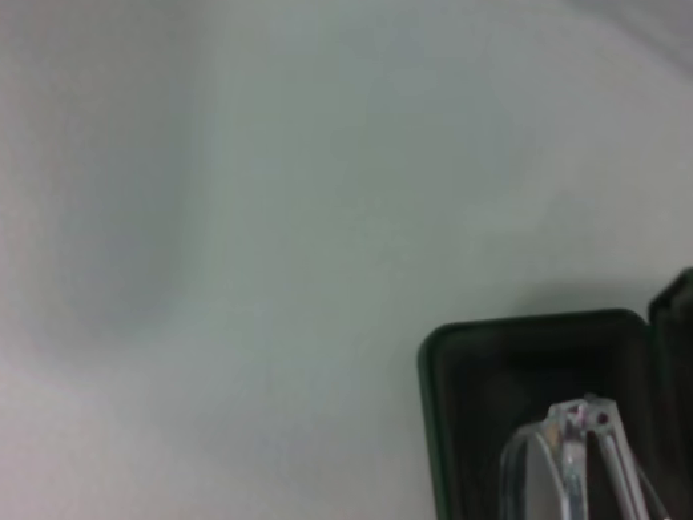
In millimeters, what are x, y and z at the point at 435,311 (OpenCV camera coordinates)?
(28, 16, 249)

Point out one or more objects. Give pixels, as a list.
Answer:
- clear glasses [573,482]
- green glasses case [454,367]

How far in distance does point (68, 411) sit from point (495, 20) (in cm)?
18.5

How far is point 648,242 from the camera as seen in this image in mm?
262

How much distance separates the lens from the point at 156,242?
24.5 centimetres

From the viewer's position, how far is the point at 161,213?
0.809 feet

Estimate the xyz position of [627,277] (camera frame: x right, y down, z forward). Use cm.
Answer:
(9.0, 0.6, 25.8)

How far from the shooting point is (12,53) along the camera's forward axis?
0.253 meters

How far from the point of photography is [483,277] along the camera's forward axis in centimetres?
25.3

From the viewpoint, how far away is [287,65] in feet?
0.860

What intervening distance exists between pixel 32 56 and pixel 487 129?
146mm

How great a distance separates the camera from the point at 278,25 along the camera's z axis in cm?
26.5

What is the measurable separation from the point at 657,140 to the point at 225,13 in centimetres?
14.9

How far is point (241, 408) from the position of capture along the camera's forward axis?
237mm

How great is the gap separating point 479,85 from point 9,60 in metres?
0.149
